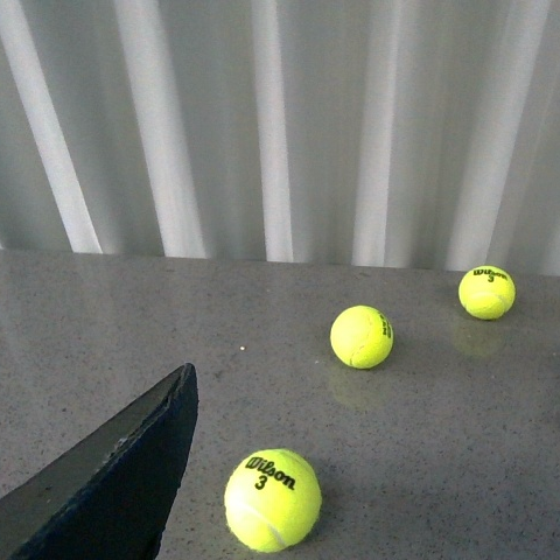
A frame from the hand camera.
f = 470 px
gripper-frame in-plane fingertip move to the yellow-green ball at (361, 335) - right by 0.5 in / down by 8.4 in
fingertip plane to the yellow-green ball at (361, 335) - 12.4 in
